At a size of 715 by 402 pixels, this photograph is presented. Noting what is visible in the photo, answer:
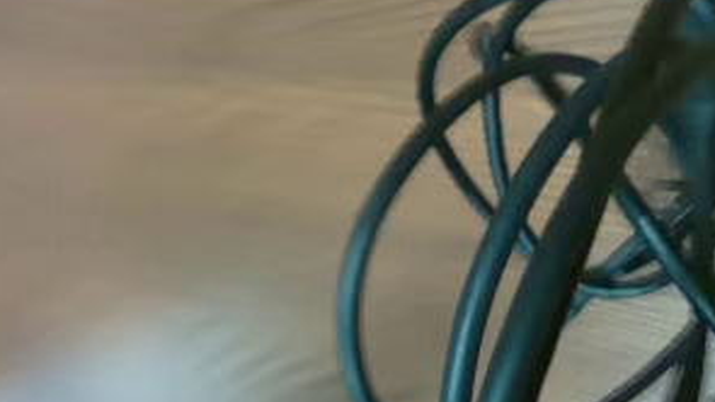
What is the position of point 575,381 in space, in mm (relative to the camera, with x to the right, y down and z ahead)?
(107, 89, 371)

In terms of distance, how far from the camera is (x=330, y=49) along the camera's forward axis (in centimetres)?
44.5

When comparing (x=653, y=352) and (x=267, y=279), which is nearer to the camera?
(x=653, y=352)

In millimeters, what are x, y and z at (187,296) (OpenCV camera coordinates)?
(-112, 66, 555)

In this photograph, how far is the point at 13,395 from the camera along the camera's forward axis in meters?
0.73

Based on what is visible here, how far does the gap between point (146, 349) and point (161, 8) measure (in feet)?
0.79

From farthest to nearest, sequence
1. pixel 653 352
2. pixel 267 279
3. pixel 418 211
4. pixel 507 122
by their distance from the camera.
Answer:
pixel 267 279 → pixel 418 211 → pixel 507 122 → pixel 653 352

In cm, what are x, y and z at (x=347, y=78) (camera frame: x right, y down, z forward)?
(-0.3, -6.6, 44.0)

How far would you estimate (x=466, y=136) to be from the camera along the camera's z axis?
15.55 inches

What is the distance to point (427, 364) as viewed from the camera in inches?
16.93

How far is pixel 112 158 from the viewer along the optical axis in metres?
0.59

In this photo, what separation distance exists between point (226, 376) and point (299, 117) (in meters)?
0.19

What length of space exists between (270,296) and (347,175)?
104mm

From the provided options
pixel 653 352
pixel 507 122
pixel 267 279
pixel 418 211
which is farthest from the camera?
pixel 267 279

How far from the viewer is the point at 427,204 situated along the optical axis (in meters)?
0.42

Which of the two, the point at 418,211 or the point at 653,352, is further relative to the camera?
the point at 418,211

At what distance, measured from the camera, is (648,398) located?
1.141ft

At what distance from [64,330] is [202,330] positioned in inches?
6.68

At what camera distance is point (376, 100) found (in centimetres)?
42.9

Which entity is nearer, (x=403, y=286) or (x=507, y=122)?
(x=507, y=122)

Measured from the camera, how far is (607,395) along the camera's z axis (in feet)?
1.18

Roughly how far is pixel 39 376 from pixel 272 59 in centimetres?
38.6

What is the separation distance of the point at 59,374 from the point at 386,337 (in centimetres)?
35.2
